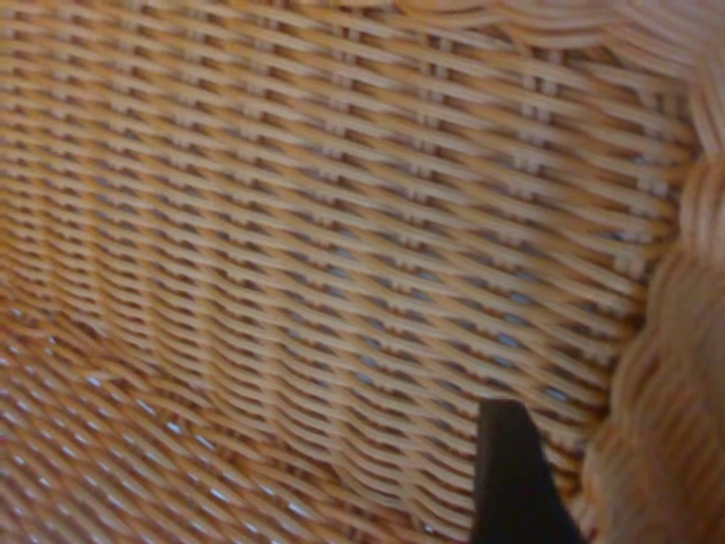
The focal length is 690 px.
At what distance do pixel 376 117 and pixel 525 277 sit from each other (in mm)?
51

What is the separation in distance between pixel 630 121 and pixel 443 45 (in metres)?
0.042

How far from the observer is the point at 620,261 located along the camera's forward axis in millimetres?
145

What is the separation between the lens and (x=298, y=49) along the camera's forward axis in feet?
0.553

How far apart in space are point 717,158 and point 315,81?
9.0 cm

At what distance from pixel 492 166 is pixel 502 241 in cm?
1.7

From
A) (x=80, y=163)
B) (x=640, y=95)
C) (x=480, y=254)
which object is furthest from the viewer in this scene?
(x=80, y=163)

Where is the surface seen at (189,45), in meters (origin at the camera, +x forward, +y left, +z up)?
(0.184, 0.044, 0.061)

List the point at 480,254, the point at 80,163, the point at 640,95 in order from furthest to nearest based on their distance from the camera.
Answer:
the point at 80,163
the point at 480,254
the point at 640,95

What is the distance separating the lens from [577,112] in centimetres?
14.1

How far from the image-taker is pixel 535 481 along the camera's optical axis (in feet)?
0.313

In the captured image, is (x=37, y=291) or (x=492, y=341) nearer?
(x=492, y=341)

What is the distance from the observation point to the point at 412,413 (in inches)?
7.10

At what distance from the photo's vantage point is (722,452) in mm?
128

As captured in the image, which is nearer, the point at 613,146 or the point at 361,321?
the point at 613,146

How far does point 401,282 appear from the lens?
0.564ft

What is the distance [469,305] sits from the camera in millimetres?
164

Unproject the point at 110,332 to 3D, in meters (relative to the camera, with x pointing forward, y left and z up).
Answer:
(0.232, 0.083, -0.018)

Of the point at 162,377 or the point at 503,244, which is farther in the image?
the point at 162,377

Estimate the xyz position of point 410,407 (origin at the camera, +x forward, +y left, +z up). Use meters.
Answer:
(0.180, -0.014, -0.034)

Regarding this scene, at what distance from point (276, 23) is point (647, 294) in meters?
0.106

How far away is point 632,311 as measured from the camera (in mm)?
146
